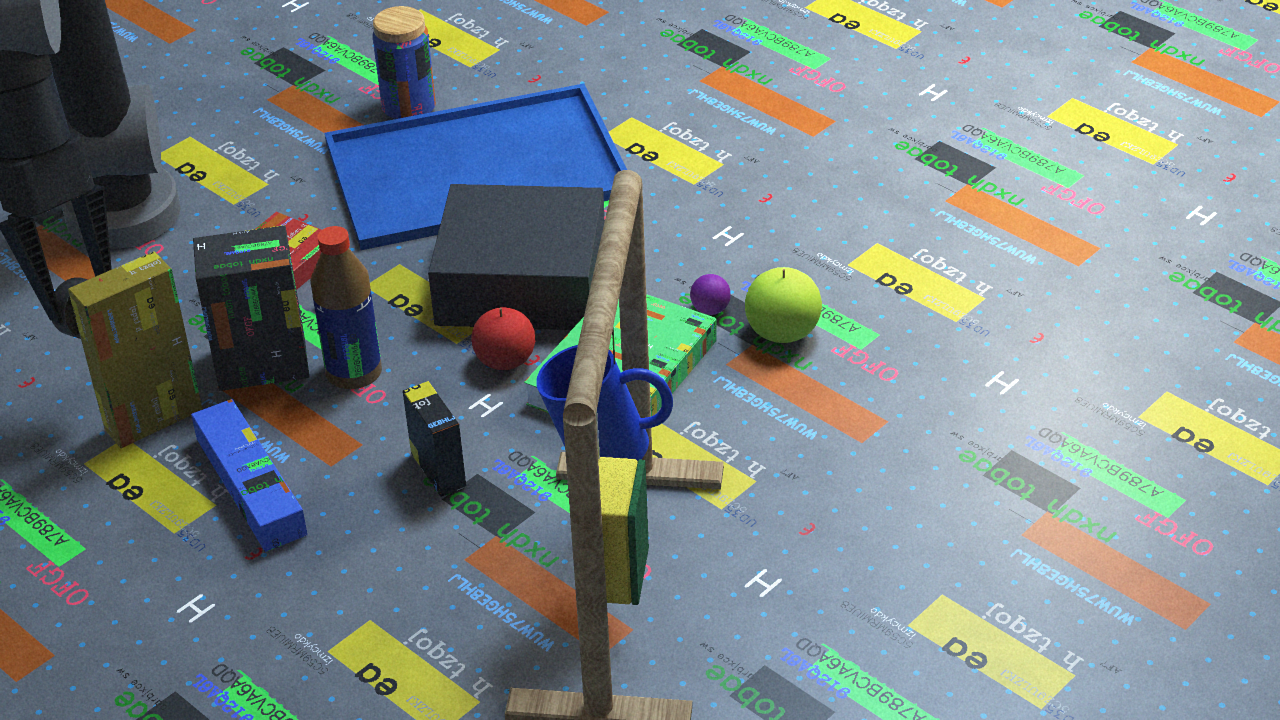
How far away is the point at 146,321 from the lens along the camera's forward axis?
82.97 inches

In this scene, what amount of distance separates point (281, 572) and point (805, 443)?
1.713 feet

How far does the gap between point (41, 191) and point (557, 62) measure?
0.806 metres

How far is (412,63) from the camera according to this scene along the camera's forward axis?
8.314 feet

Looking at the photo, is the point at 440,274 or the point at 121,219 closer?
the point at 440,274

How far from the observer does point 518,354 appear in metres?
2.213

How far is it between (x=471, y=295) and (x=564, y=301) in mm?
97

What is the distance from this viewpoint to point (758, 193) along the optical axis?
246.0 centimetres

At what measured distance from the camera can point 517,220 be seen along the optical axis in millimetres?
2317

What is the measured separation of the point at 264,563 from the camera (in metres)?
2.047

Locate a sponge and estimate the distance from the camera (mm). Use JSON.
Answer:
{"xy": [624, 527], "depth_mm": 1748}

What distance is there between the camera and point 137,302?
208.8 centimetres

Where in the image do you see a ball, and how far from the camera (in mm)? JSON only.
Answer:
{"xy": [710, 294], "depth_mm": 2272}

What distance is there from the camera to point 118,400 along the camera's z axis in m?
2.138

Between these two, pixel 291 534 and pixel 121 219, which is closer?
pixel 291 534

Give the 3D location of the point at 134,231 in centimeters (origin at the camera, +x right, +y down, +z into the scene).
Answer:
(-55.6, -14.1, 240.5)

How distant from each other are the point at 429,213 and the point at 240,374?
332 mm

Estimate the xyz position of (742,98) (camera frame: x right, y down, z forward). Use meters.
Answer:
(0.122, -0.311, 2.604)
